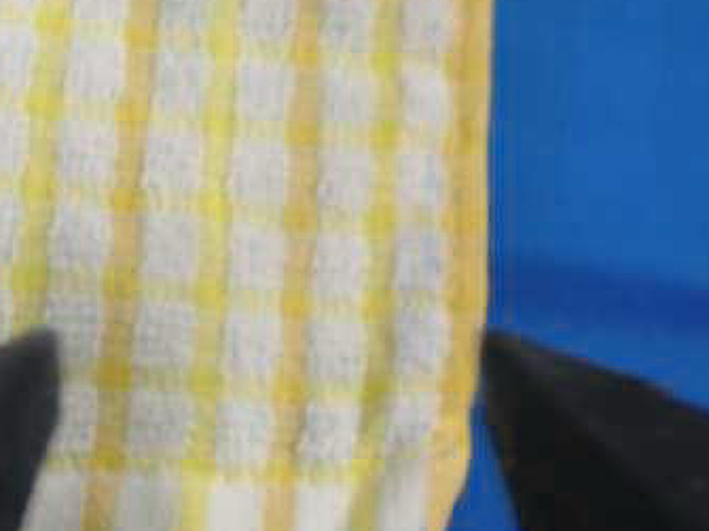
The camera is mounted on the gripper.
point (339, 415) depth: 19.8cm.
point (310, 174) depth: 20.5cm.
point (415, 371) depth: 20.2cm.
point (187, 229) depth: 19.7cm.
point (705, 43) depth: 24.2cm.
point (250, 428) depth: 19.4cm.
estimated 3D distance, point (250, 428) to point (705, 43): 11.0cm.
